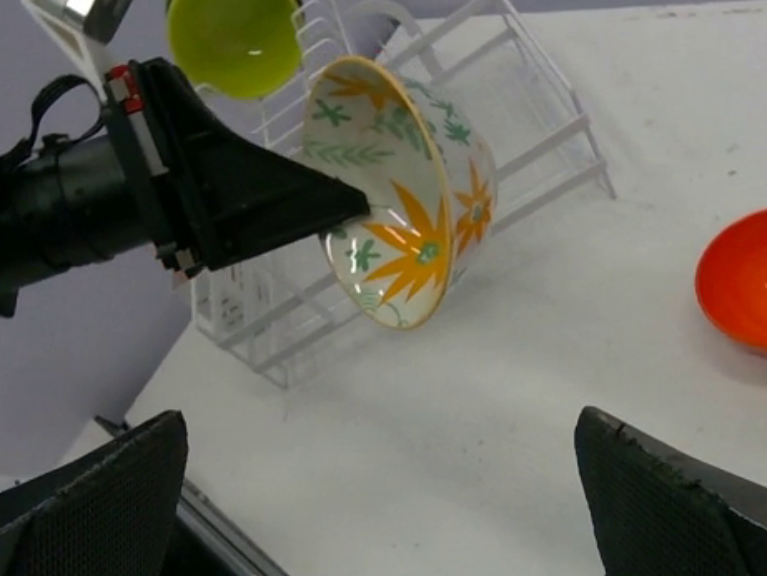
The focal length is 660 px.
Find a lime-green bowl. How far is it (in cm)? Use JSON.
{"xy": [232, 35], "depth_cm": 54.3}
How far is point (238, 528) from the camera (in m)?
0.64
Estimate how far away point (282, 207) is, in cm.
31.7
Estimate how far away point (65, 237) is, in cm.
30.2
